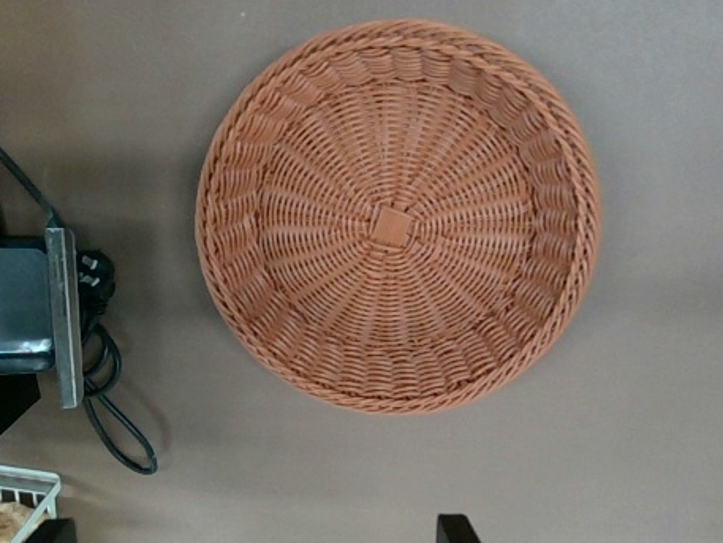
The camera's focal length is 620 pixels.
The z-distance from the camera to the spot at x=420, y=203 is 19.2 in.
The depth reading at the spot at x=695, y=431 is 21.6 in.
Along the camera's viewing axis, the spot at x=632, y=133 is 18.6 in out.
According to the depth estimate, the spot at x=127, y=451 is 23.3 in from the camera.
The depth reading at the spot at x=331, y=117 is 18.4 in.
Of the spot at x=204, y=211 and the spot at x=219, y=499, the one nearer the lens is the spot at x=204, y=211.
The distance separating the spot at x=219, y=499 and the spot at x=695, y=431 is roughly 18.0 in.
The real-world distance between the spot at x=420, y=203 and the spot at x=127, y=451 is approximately 14.9 in.
